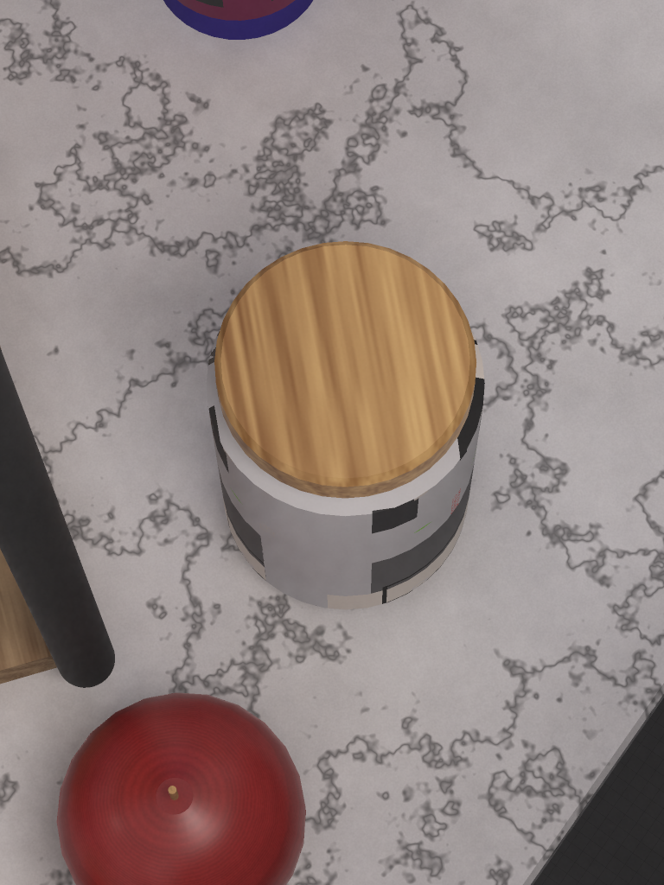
more remote of the jar at pixel column 345, row 423 and pixel column 482, row 686 ... pixel column 482, row 686
camera depth of pixel column 184, row 187 (cm) ... 90
pixel column 548, row 3 camera distance (cm) ... 92
pixel column 145, row 723 depth (cm) ... 77
